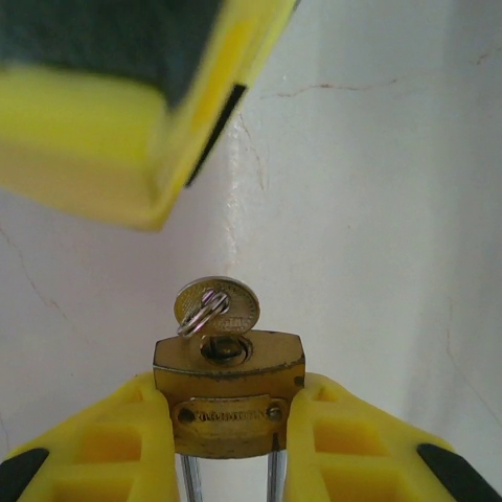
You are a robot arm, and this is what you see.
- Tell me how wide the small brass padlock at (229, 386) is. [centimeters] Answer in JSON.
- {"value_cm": 2.7}
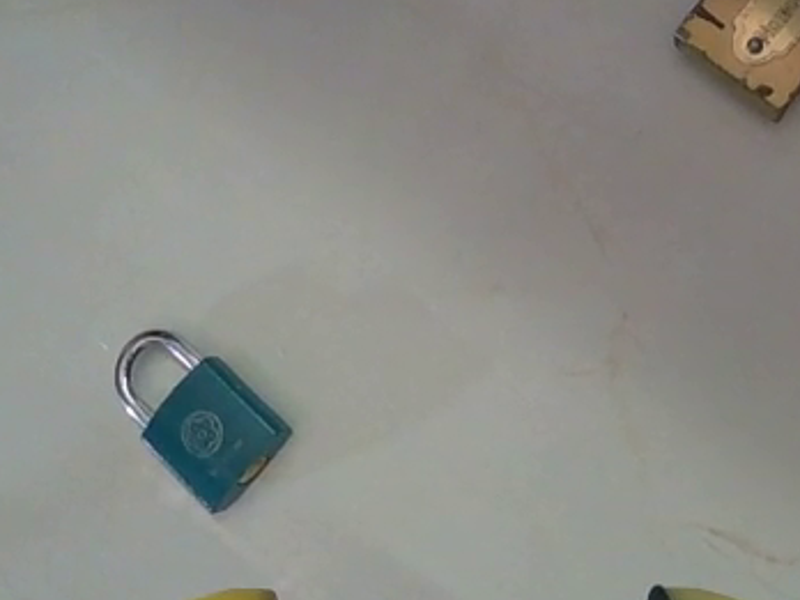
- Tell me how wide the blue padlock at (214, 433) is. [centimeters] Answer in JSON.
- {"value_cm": 2.3}
